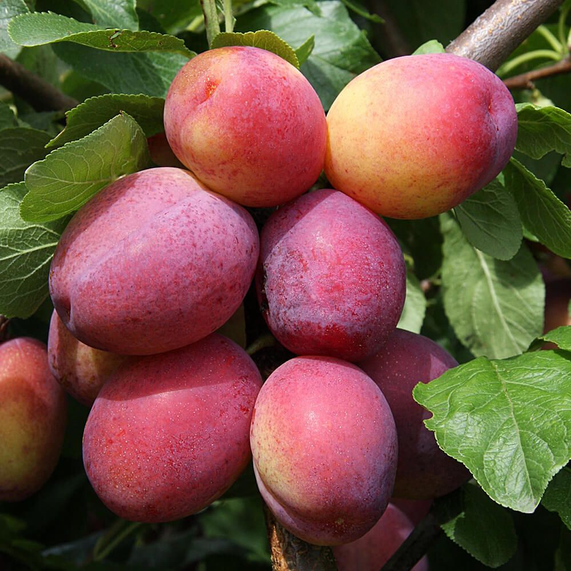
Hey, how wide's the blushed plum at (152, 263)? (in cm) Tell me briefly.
The width of the blushed plum at (152, 263) is 4 centimetres.
